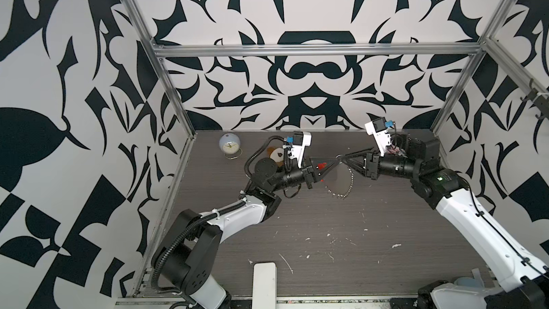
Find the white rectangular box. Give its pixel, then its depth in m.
(264, 274), 0.780 m
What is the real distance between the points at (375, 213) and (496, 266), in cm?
53.3
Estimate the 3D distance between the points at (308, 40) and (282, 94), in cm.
25.9
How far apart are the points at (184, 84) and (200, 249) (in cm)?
84.9
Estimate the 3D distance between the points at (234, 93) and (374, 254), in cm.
85.6
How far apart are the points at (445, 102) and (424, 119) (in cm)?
12.1
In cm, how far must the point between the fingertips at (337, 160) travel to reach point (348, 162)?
4.1
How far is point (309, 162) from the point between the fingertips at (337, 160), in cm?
8.9
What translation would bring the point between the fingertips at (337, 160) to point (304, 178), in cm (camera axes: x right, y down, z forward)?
-9.3, 4.6, -4.5
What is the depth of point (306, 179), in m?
0.67
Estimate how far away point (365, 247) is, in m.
0.89
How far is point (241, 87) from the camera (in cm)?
110.4
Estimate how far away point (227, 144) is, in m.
1.10
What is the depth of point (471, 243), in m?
0.49
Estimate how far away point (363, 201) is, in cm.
100.3
